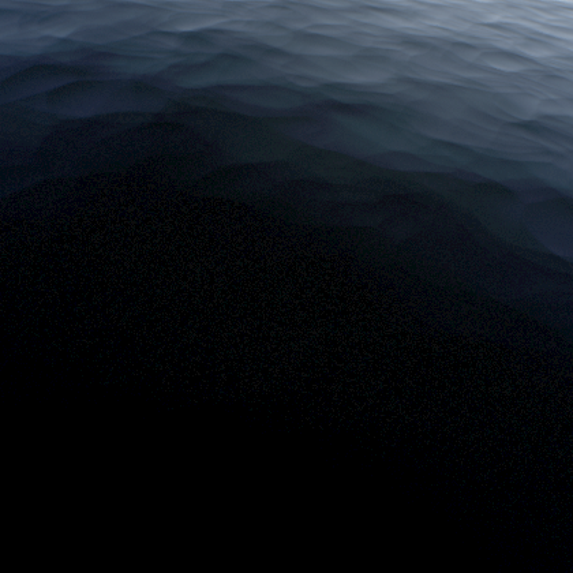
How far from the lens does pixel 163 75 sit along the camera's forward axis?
20.6 metres

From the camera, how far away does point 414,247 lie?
596 inches

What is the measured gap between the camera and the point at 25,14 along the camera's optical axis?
22767 millimetres

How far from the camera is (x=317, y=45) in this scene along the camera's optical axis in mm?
27285

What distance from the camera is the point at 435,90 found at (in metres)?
25.5

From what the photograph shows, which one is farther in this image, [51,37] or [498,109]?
[498,109]

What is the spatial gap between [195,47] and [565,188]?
19.9 meters

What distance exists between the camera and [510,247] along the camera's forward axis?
16.2 metres

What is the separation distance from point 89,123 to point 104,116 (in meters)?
0.81

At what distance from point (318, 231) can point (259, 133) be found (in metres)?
6.47

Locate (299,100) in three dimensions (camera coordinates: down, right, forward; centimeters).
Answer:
(-926, 58, 2141)

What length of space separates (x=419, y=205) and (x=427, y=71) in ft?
49.8

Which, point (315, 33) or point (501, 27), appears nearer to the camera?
point (315, 33)

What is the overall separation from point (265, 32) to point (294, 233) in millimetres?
19404

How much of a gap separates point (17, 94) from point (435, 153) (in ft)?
59.4

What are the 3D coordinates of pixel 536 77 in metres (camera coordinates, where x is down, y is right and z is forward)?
(-14.41, 17.01, 30.40)

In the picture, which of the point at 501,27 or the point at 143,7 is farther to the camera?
the point at 501,27

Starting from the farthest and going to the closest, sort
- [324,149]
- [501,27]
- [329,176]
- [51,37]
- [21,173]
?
[501,27]
[51,37]
[324,149]
[329,176]
[21,173]

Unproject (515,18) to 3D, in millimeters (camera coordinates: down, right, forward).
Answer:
(-25289, 21317, 41536)

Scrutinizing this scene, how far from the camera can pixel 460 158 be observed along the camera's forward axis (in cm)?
2012

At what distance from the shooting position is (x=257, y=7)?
1202 inches

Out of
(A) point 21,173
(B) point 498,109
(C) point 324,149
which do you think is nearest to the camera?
(A) point 21,173

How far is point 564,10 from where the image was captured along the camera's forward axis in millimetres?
48213
